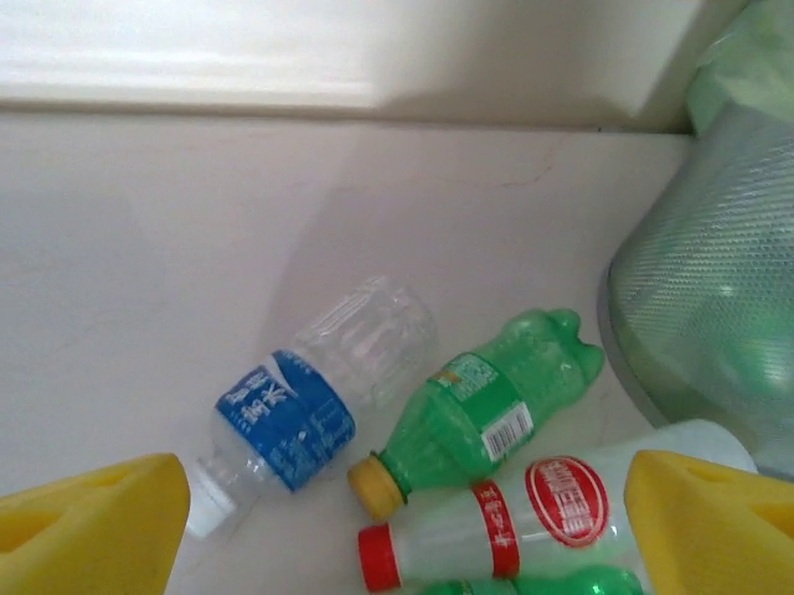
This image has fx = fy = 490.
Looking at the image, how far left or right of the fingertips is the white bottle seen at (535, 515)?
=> The off-center distance of the white bottle seen at (535, 515) from the gripper centerline is 6.4 cm to the right.
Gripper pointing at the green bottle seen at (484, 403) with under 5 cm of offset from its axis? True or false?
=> false
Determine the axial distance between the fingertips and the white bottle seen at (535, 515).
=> Along where the gripper points, the separation between its tips and the white bottle seen at (535, 515) is 9.7 cm.
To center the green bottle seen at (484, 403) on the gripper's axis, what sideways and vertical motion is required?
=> The sideways and vertical offset from the gripper's axis to the green bottle seen at (484, 403) is 4.1 cm to the right and 8.4 cm down.
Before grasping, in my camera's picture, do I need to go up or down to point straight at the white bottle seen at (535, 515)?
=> To be aimed dead at the white bottle seen at (535, 515), I should move in my camera view down.
